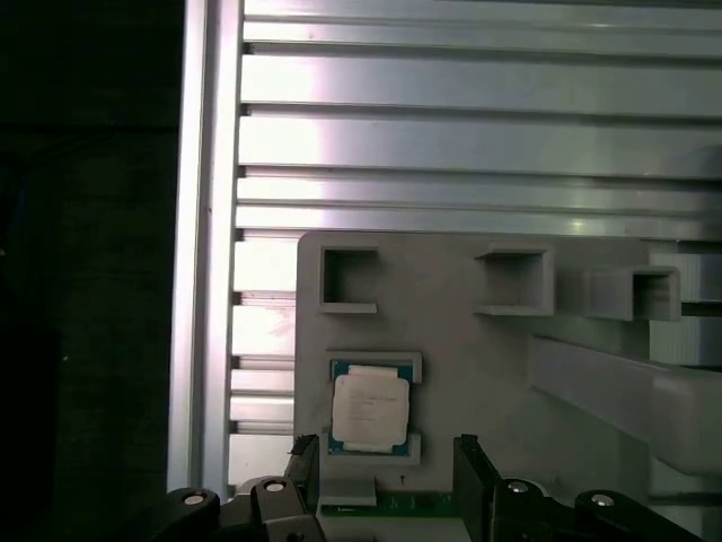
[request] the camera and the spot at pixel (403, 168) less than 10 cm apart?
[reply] nope
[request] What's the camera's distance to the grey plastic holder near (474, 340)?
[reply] about 27.3 cm
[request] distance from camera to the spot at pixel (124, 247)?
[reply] about 111.6 cm
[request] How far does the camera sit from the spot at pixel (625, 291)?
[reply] about 23.6 cm
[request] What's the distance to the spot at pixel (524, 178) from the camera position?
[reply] about 28.3 cm
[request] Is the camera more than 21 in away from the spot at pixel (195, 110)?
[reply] nope
